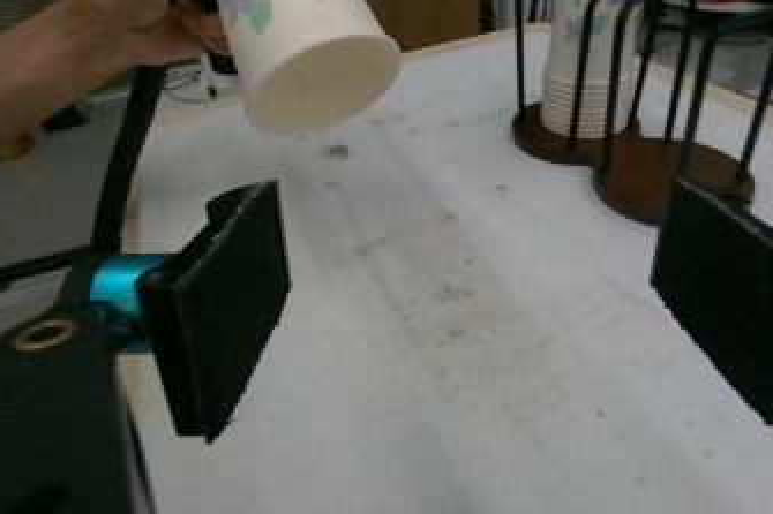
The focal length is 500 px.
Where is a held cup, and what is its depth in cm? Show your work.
Pixel: (310, 33)
Opposite edges: (233, 54), (373, 16)
Apparent size = √((373 − 233)² + (54 − 16)²) = 145 px
Real size ≈ 5.7 cm
Depth = focal length × real size ÷ apparent size = 500 × 5.7 ÷ 145 = 19.7 cm
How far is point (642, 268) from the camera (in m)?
0.301
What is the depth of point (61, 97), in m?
0.335
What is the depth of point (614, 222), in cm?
33.7
